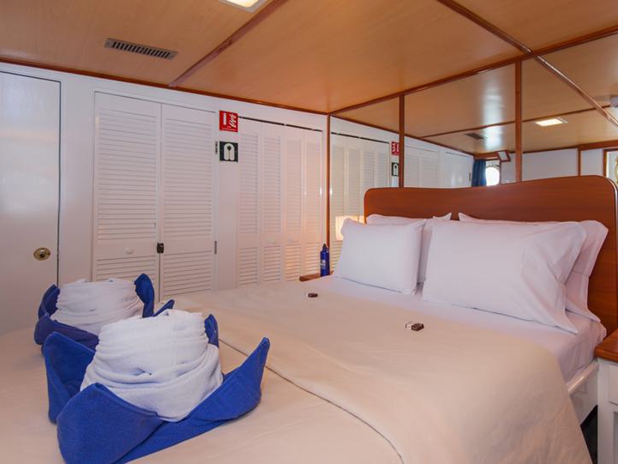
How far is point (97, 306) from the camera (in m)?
1.244
